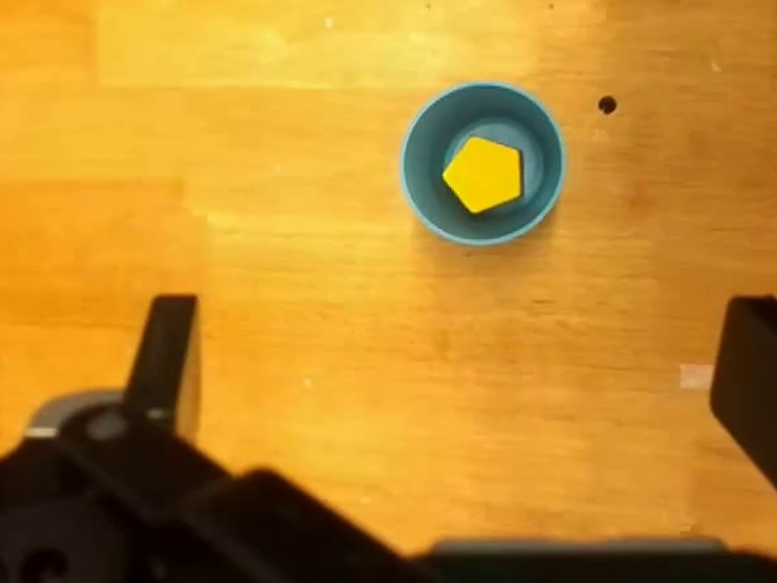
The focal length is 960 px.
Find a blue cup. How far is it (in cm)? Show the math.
Location: (486, 109)
Opposite edges: (482, 83), (482, 244)
Size in pixels = 244 - 83 = 161 px
Physical size ≈ 8.3 cm
Depth = focal length * physical size / size in pixels = 960 * 8.3 / 161 = 49.5 cm
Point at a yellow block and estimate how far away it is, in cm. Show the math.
Location: (486, 168)
Opposite edges: (460, 148), (512, 200)
Size in pixels = sqrt((512 - 460)^2 + (200 - 148)^2) = 74 px
Physical size ≈ 3.7 cm
Depth = focal length * physical size / size in pixels = 960 * 3.7 / 74 = 48.0 cm
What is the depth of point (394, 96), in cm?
55.0
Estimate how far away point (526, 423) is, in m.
0.54
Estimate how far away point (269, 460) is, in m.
0.58
